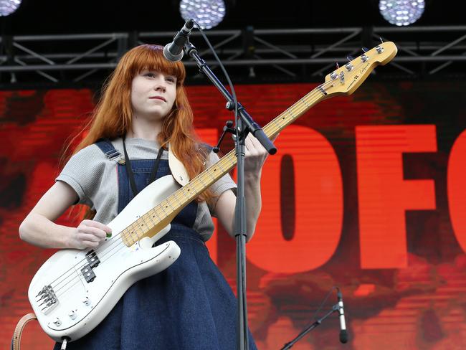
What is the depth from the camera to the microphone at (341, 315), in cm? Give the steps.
Edge pixels: (340, 290), (343, 343)
Real span parallel to the image plane ≈ 36.6 cm
Span in the image = √((343 - 340)² + (343 - 290)²) = 53 px
Focal length ≈ 700 px
Distance = focal length · real span / span in the image = 700 · 36.6 / 53 = 483.4 cm
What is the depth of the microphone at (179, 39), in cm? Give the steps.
Edge pixels: (189, 19), (174, 61)
Real span parallel to the image plane ≈ 13.7 cm
Span in the image = √((189 - 174)² + (61 - 19)²) = 45 px
Distance = focal length · real span / span in the image = 700 · 13.7 / 45 = 213.1 cm
